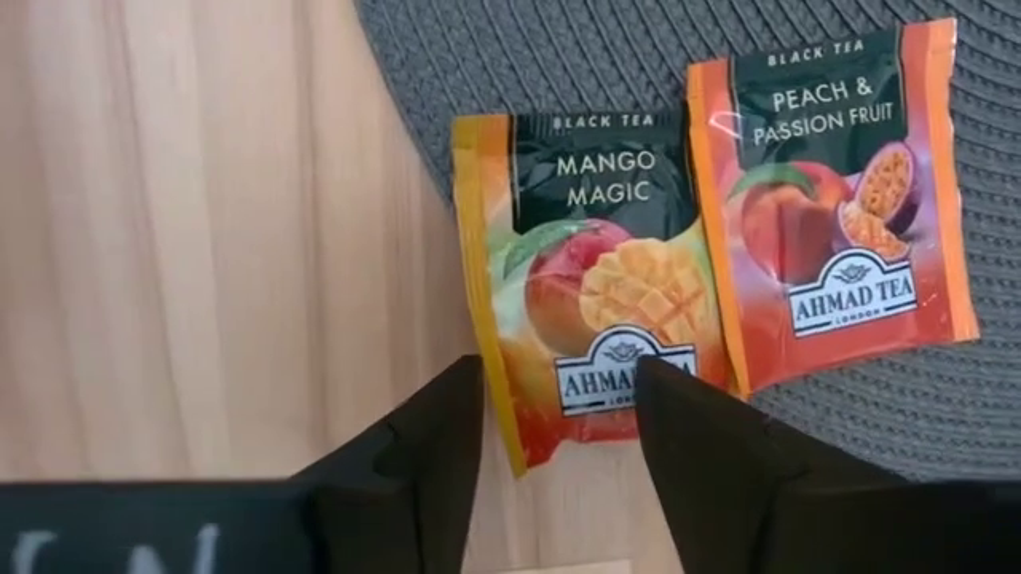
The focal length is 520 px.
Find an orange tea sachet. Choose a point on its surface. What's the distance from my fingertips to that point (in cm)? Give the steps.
Where the fingertips would meet: pixel (562, 382), depth ~ 11.0 cm
Orange tea sachet: pixel (823, 129), depth ~ 11.8 cm
Ahead = object depth - fingertip depth = 11.8 - 11.0 = 0.8 cm
Right of the fingertips ~ 6.1 cm
Down from the fingertips ~ -5.6 cm
Straight-line distance = sqrt(ahead**2 + right**2 + down**2) = sqrt(0.8**2 + 6.1**2 + (-5.6)**2) = 8.3 cm
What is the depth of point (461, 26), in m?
0.11
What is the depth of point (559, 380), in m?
0.11
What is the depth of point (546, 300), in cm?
11.0
